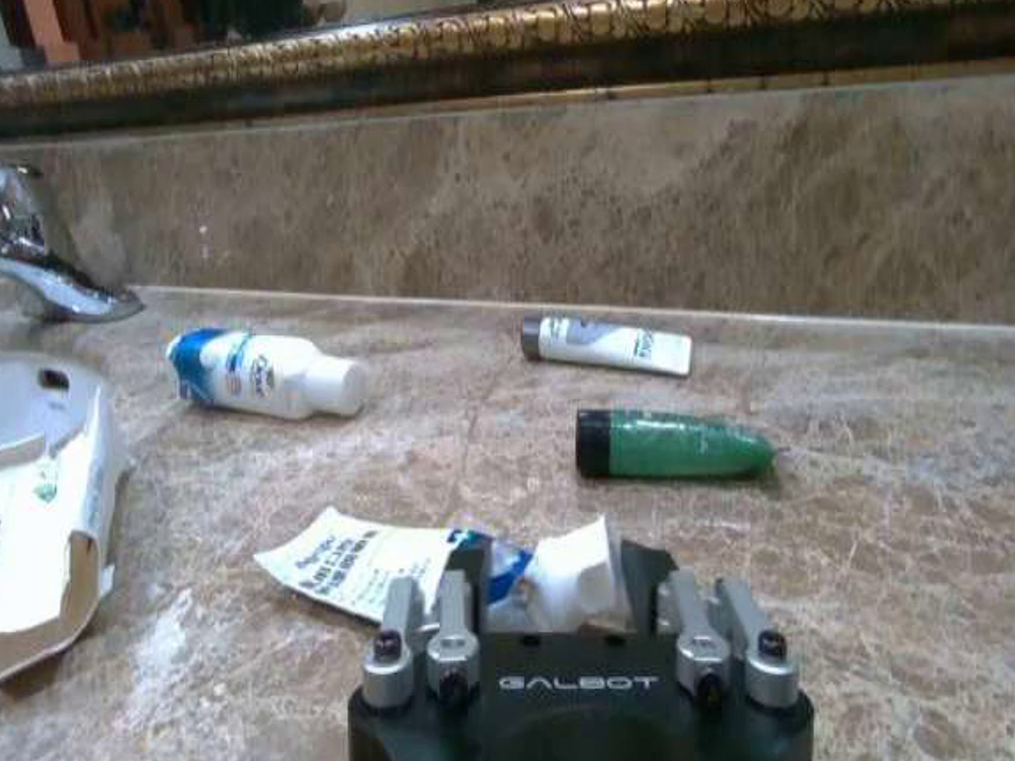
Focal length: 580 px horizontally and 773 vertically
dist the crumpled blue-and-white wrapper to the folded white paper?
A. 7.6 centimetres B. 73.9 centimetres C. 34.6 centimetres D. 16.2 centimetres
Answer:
D. 16.2 centimetres
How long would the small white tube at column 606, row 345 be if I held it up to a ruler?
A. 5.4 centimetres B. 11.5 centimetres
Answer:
B. 11.5 centimetres
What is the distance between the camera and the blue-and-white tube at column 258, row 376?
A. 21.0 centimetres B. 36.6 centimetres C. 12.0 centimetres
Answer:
B. 36.6 centimetres
